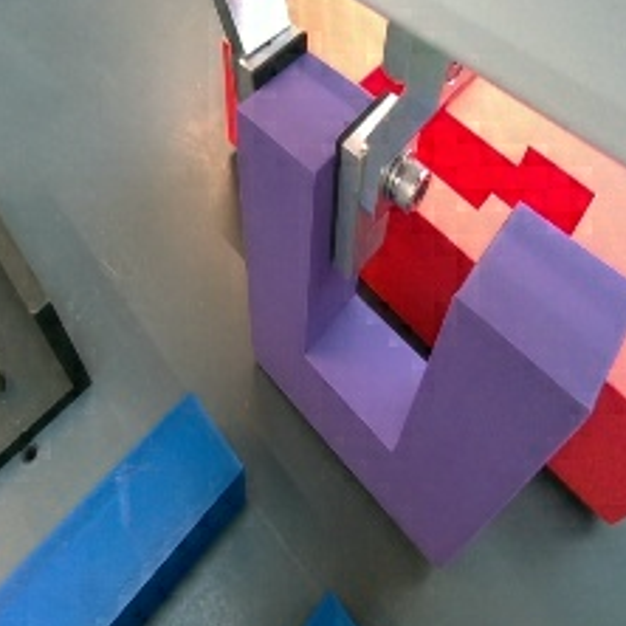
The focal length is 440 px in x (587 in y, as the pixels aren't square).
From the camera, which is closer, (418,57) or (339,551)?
(418,57)

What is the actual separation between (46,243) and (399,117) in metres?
0.190

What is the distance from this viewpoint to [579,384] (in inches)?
3.61

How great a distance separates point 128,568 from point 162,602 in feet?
0.098

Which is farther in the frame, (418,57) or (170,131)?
(170,131)

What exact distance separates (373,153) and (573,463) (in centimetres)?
13.1

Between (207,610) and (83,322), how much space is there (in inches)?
4.39

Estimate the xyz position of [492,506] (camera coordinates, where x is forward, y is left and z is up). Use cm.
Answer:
(13.0, -5.2, -4.2)

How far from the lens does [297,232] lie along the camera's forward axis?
0.442 feet

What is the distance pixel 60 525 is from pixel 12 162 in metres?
0.176

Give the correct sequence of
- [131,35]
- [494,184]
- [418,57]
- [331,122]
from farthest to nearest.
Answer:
[131,35], [494,184], [331,122], [418,57]

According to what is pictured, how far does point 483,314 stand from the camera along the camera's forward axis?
99 millimetres

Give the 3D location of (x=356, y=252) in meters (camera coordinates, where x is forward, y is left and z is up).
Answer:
(0.139, -0.014, 0.014)

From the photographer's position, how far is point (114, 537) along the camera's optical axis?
13.7 centimetres

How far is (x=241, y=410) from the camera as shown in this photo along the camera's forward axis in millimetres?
190

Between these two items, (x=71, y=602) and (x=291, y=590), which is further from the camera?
(x=291, y=590)

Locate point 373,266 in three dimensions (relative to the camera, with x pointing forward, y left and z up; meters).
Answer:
(0.211, -0.029, 0.017)

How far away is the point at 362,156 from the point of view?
114mm

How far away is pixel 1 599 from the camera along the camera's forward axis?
4.97 inches

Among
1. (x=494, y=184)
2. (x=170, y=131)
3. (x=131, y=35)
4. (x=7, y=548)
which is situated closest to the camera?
(x=7, y=548)

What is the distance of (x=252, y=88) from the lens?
0.435 feet

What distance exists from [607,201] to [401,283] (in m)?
0.088

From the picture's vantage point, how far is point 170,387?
7.53 inches
